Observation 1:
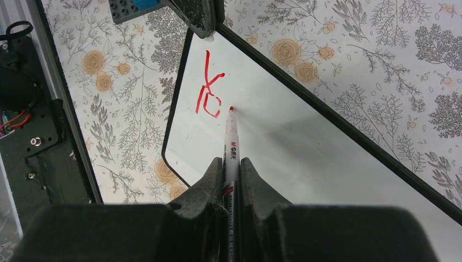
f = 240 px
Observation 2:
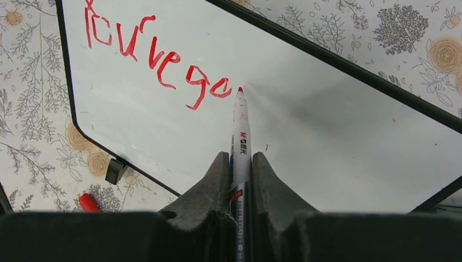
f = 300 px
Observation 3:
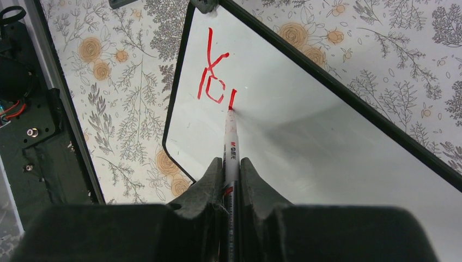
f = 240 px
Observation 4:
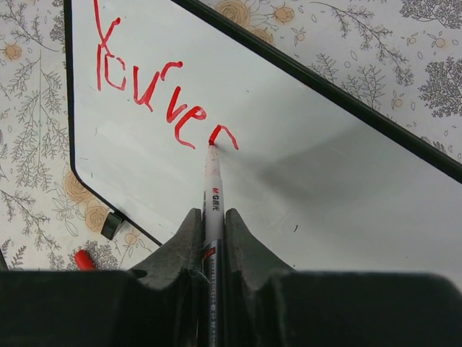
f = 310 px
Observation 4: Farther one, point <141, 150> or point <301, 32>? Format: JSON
{"answer": "point <301, 32>"}
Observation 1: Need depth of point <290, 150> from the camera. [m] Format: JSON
{"answer_m": 0.179}
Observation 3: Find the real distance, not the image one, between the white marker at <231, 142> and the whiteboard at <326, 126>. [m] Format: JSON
{"answer_m": 0.061}
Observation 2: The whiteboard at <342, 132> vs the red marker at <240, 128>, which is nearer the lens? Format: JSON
{"answer": "red marker"}
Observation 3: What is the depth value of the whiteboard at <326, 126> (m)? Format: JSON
{"answer_m": 0.147}
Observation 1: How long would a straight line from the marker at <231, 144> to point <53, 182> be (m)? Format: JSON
{"answer_m": 0.360}
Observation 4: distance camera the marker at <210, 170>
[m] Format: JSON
{"answer_m": 0.165}
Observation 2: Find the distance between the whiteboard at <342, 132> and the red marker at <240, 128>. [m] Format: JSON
{"answer_m": 0.076}
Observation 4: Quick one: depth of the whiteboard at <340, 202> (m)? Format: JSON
{"answer_m": 0.172}
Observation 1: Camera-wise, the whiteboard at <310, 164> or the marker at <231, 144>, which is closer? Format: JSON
{"answer": "marker"}
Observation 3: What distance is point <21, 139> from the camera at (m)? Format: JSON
{"answer_m": 0.360}
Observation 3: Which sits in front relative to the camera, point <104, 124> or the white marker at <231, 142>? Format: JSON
{"answer": "white marker at <231, 142>"}
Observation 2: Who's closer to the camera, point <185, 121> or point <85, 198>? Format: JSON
{"answer": "point <185, 121>"}
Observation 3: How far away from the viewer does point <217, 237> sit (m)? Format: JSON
{"answer_m": 0.089}
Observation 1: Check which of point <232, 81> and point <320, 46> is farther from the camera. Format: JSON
{"answer": "point <320, 46>"}
